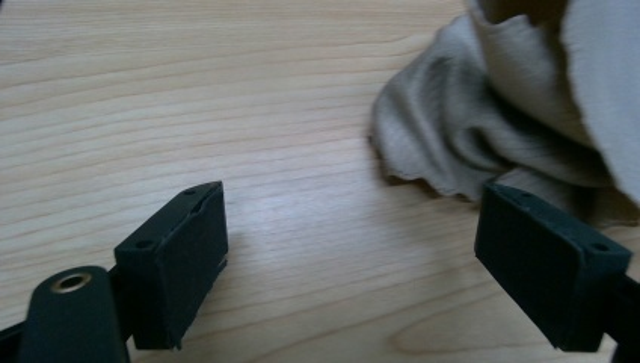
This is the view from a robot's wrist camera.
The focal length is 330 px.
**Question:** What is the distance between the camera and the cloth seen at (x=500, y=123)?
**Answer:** 10.4 centimetres or so.

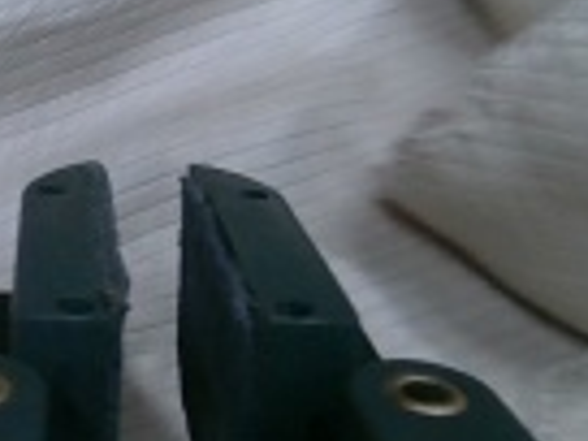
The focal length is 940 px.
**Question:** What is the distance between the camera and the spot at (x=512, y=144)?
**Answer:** 10.7 centimetres or so.

